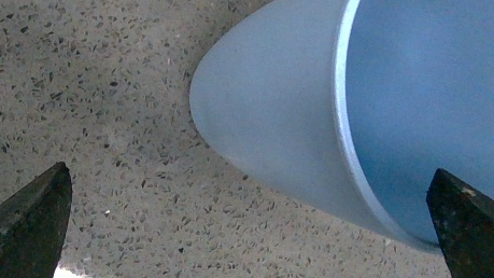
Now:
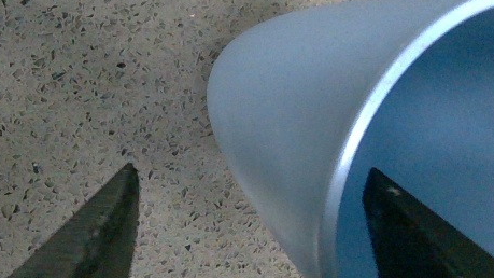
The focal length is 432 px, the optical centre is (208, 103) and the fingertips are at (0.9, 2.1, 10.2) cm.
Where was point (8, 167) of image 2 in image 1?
[12, 181]
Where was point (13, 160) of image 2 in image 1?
[17, 174]
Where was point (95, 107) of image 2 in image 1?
[91, 123]
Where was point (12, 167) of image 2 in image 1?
[16, 181]
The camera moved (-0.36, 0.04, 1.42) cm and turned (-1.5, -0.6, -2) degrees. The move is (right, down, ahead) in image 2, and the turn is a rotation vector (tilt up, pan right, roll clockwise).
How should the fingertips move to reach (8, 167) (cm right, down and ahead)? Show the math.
In image 1: (12, 181)
Lens distortion: small
Corrected for the turn = (12, 181) rotated by (1.5, 0.6, 2) degrees = (16, 162)
Shift in x = 16 - 8 = 8 px, too small to triangulate
Estimated depth ≈ 13.6 cm
Right of the camera = (x - centre x) · depth / focal length = (8 - 208) · 13.6 / 432 = -6.3 cm
Down from the camera = (y - centre y) · depth / focal length = (167 - 103) · 13.6 / 432 = 2.0 cm
From the fingertips = (right, down, depth) - fingertips = (-6.3, 2.0, 13.6) - (0.9, 2.1, 10.2) = (-7.2, -0.1, 3.4) cm
Would the fingertips close on that exact spot? no
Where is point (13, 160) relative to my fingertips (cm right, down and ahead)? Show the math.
In image 1: (17, 174)
Lens distortion: small
Corrected for the turn = (17, 174) rotated by (1.5, 0.6, 2) degrees = (21, 156)
Shift in x = 21 - 13 = 8 px, too small to triangulate
Estimated depth ≈ 13.7 cm
Right of the camera = (x - centre x) · depth / focal length = (13 - 208) · 13.7 / 432 = -6.2 cm
Down from the camera = (y - centre y) · depth / focal length = (160 - 103) · 13.7 / 432 = 1.8 cm
From the fingertips = (right, down, depth) - fingertips = (-6.2, 1.8, 13.7) - (0.9, 2.1, 10.2) = (-7.1, -0.3, 3.5) cm
Would the fingertips close on that exact spot? no
